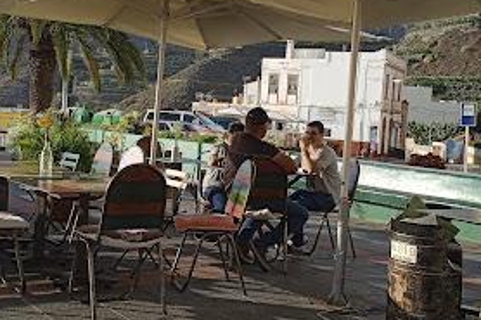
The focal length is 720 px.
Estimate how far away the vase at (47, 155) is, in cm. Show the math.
Edges: (46, 138), (46, 176)
Real span ≈ 30.3 cm
Span in pixels = 176 - 138 = 38 px
Depth = focal length · real span / span in pixels = 720 · 30.3 / 38 = 574.1 cm
